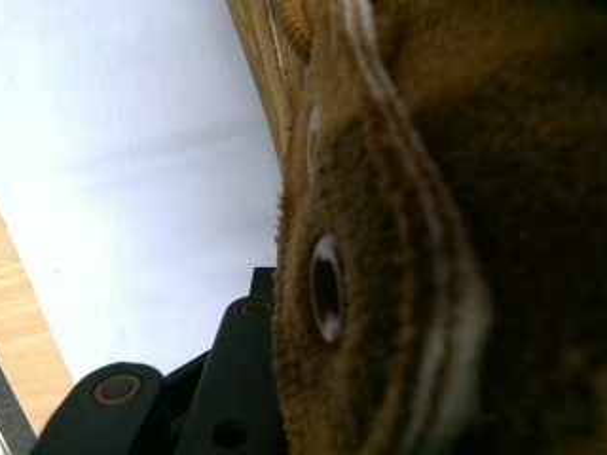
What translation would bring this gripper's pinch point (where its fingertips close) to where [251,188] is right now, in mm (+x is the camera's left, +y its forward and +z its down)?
(30, 59, -24)

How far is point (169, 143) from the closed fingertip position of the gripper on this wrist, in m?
0.09

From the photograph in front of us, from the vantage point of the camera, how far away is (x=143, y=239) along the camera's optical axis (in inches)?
7.00

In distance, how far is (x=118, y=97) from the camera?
0.16 meters

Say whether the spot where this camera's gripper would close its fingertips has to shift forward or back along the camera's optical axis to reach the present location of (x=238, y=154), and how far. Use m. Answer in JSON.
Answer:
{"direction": "forward", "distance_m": 0.055}

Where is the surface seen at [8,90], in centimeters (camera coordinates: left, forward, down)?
(11.5, 15.9, -5.4)

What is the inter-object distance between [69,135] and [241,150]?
0.228 feet

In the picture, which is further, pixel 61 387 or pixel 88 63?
pixel 61 387

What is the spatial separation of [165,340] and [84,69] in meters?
0.12

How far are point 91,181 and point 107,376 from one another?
0.401 feet

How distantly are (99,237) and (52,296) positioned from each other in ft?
0.12

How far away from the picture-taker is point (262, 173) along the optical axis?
172 mm

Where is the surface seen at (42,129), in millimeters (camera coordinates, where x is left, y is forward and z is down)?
(105, 163, -39)

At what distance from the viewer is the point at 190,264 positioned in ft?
0.60

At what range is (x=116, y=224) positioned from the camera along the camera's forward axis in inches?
6.91

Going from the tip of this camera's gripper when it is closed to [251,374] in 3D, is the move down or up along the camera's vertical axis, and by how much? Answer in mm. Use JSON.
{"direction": "down", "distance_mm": 18}

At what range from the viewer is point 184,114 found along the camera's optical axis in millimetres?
163

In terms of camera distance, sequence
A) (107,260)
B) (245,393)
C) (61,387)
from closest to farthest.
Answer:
(245,393) → (107,260) → (61,387)

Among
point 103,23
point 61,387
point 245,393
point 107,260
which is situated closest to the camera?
point 245,393

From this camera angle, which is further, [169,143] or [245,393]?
[169,143]

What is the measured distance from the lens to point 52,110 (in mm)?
161

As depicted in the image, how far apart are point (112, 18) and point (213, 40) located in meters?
0.04

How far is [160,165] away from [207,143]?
0.02 m

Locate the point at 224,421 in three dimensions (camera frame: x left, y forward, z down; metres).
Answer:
(0.012, 0.061, 0.029)

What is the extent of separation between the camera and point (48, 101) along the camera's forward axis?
16.0 centimetres

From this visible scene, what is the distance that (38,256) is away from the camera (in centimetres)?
17.8

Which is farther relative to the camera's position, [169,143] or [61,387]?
[61,387]
